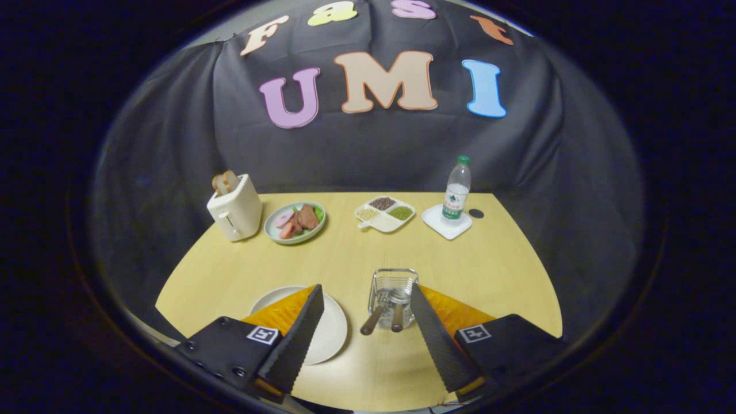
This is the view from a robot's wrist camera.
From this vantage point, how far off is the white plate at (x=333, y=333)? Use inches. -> 10.7 in
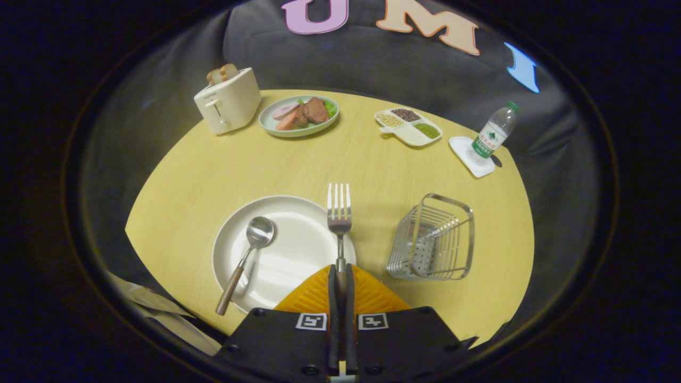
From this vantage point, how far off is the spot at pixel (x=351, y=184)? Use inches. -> 12.1 in
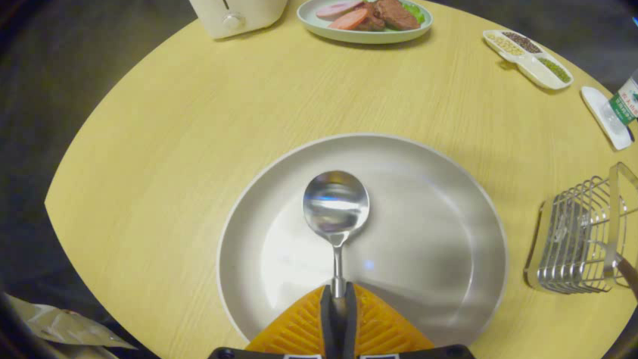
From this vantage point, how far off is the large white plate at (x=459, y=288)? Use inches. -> 5.8 in
